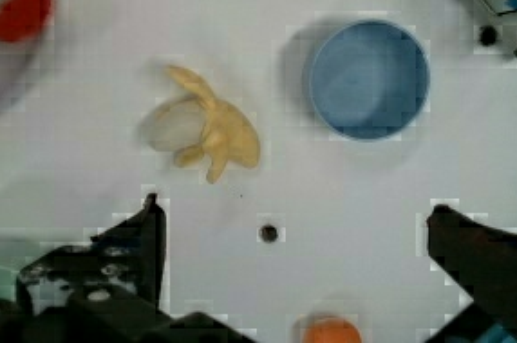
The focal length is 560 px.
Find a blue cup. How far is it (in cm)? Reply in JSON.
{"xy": [367, 78], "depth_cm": 52.5}
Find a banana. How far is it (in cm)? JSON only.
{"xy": [208, 130], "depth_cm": 52.4}
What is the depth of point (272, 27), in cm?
54.5
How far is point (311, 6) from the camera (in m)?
0.547
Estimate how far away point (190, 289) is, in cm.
51.5
